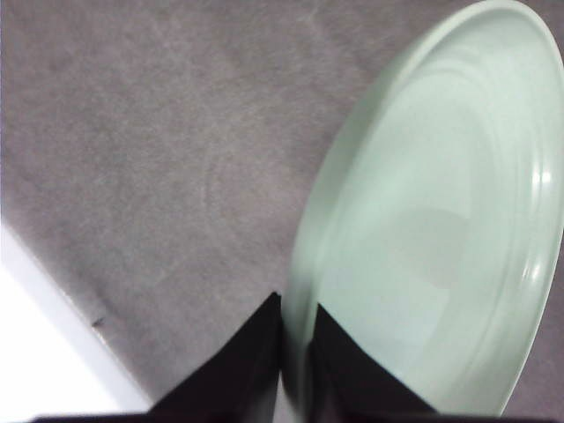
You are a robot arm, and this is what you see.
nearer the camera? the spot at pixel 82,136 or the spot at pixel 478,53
The spot at pixel 478,53.
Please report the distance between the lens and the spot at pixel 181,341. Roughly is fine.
~28 centimeters.
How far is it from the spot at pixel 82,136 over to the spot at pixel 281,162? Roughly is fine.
~13 centimeters.
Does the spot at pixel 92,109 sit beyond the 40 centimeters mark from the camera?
No.
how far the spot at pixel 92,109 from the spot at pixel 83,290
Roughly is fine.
~12 centimeters.
